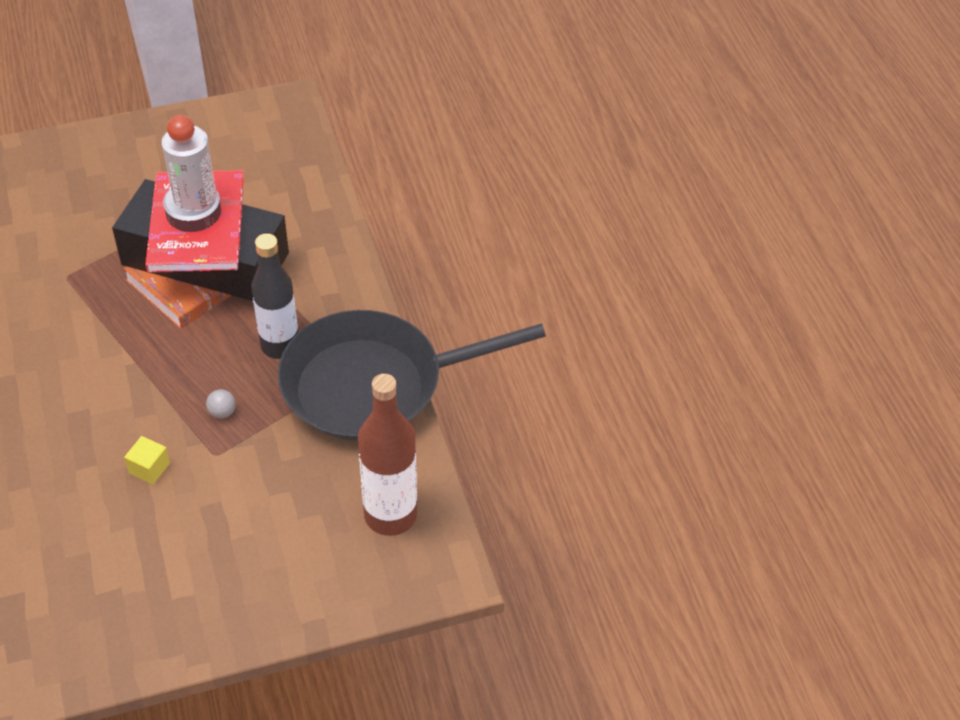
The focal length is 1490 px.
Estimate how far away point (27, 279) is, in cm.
238.2
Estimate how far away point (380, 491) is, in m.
2.010
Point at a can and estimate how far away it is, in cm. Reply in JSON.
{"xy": [190, 171], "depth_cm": 218.5}
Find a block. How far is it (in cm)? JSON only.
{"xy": [147, 460], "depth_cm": 211.7}
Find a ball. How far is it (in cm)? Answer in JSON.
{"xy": [180, 128], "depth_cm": 214.0}
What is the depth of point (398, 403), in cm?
223.6
